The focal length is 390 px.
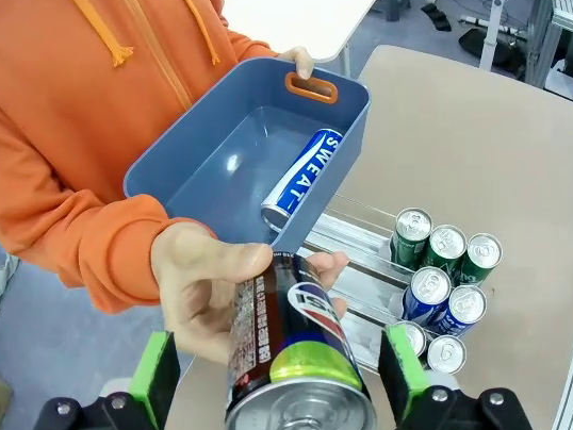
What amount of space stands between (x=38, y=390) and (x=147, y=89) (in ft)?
5.84

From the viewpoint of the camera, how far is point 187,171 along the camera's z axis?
0.49 meters

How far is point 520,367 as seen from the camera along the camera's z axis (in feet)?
1.64

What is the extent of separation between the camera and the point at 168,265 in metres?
0.25

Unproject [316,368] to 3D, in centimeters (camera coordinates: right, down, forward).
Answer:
(1.0, 5.2, 12.2)

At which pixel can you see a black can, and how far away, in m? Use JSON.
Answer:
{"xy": [294, 353], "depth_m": 0.132}

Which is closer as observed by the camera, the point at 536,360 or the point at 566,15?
the point at 536,360

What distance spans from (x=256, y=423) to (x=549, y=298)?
636 mm

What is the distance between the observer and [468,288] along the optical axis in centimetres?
44.8

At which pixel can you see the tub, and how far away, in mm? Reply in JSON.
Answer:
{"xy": [219, 154], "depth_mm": 522}

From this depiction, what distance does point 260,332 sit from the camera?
0.513ft

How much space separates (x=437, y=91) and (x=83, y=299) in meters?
1.77

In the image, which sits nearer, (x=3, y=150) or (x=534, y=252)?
(x=3, y=150)

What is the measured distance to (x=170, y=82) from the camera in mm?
457

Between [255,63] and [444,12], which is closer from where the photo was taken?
[255,63]

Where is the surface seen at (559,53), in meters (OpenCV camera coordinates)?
(1.625, -0.956, 1.711)

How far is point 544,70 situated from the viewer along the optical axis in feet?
4.76

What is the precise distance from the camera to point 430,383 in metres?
0.10

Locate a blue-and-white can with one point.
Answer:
(305, 177)

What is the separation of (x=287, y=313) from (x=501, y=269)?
56.9cm
